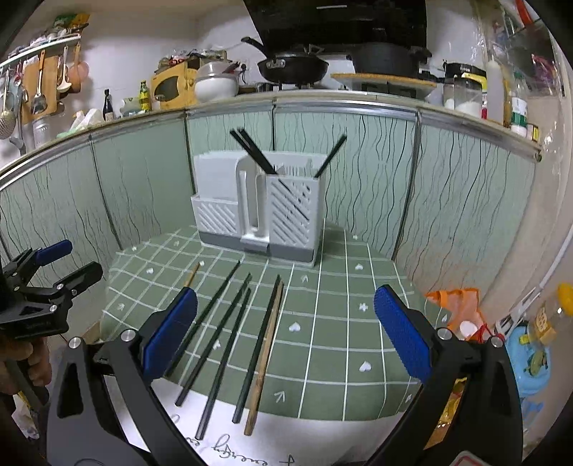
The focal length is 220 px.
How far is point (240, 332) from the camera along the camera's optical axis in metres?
0.268

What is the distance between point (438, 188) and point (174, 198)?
1.002 meters

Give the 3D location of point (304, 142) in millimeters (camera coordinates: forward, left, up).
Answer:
(644, -64, 268)

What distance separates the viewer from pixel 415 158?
498mm

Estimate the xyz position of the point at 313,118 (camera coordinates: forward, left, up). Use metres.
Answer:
(0.595, -0.087, 0.328)

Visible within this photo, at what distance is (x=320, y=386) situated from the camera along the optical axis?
0.664 ft

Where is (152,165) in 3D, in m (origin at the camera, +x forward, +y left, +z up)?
(0.746, 0.530, 0.256)

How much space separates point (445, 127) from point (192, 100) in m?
1.143

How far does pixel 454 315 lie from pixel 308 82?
1.047m

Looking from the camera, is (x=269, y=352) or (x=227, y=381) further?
(x=269, y=352)

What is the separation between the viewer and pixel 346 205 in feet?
2.221

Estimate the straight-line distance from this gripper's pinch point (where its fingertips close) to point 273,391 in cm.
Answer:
16.2

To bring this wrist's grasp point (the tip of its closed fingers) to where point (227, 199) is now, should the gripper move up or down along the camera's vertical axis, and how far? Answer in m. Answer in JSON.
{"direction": "up", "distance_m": 0.089}

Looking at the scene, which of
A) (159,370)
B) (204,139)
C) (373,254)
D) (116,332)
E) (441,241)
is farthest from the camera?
(204,139)

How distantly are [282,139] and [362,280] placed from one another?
51.4cm

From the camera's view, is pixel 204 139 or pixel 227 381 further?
pixel 204 139

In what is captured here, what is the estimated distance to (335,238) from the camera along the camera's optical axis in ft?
1.524

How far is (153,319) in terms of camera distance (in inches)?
2.99

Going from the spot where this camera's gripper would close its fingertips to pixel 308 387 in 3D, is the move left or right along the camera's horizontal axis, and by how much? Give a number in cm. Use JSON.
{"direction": "right", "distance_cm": 2.6}

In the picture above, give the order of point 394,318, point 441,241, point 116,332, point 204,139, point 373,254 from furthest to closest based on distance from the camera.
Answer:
point 204,139 > point 441,241 > point 373,254 > point 116,332 > point 394,318

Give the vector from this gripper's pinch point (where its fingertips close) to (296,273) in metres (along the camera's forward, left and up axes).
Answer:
(0.241, -0.020, -0.039)

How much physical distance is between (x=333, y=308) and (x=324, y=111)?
1.740 ft

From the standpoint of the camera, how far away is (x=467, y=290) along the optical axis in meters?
0.497

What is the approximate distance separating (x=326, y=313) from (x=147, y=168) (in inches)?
32.46

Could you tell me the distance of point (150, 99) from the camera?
1.029 meters

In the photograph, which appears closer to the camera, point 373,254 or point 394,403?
point 394,403

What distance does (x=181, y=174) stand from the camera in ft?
2.939
